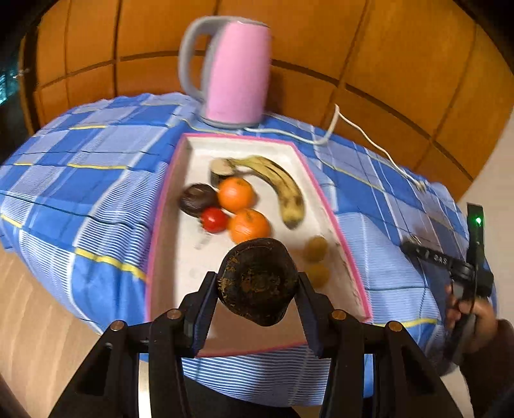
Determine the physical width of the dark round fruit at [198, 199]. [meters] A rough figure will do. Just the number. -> 0.04
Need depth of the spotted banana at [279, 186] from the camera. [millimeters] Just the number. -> 241
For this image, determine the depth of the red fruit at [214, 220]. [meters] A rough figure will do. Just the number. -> 0.19
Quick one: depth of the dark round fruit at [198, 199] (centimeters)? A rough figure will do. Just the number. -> 20
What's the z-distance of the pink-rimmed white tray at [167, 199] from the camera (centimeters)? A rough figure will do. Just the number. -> 19
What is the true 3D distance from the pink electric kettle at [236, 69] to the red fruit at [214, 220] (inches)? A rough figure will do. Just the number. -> 11
